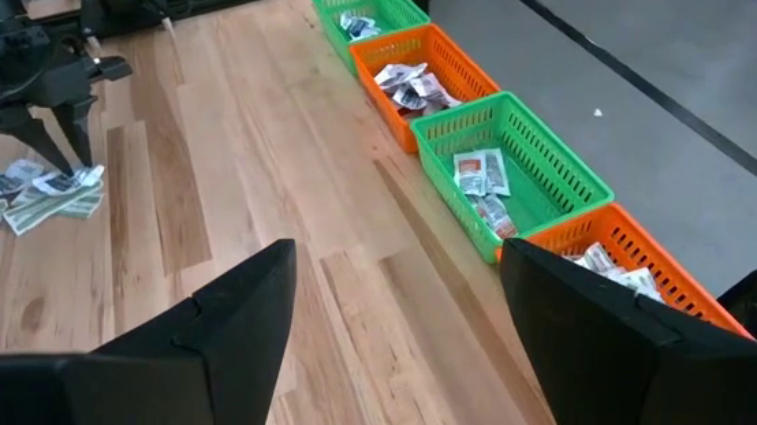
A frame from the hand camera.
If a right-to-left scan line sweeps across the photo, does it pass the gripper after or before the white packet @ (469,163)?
after
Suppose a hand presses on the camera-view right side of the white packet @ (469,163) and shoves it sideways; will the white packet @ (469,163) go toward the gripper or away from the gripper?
toward the gripper
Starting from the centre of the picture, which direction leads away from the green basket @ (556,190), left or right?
left
